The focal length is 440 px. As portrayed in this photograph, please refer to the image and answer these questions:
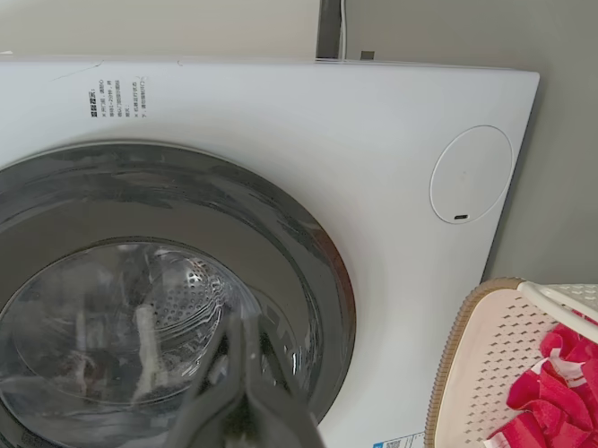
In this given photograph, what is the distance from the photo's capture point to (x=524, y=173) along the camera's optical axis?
1.777 ft

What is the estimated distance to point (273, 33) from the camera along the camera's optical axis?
0.837 m

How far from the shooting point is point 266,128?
1.345 ft

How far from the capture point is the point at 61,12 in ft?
2.279

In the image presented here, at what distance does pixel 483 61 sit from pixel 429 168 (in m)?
0.185

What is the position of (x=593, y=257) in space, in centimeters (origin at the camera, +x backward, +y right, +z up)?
(-46.6, 28.0, -3.4)

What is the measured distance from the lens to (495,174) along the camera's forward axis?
52.5cm

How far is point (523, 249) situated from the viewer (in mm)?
547

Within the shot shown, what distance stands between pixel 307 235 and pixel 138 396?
28.3 centimetres

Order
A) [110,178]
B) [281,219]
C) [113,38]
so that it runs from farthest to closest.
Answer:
[113,38]
[281,219]
[110,178]

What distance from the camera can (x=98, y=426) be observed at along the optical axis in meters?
0.484

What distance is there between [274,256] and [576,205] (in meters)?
0.300

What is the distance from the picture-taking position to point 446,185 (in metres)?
0.506

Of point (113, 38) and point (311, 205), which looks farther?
point (113, 38)

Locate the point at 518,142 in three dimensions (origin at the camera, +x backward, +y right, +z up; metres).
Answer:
(-0.518, 0.226, 0.082)

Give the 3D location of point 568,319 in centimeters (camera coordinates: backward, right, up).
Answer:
(-33.0, 18.6, -6.7)

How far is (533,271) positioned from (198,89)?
408mm

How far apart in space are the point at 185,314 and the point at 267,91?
0.244 metres

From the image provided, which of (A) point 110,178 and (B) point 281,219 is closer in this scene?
(A) point 110,178

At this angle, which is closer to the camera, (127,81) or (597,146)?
(127,81)

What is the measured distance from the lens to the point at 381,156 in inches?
18.22

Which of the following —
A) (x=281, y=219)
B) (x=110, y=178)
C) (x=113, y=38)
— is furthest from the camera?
(x=113, y=38)

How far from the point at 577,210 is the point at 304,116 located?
28.5 centimetres
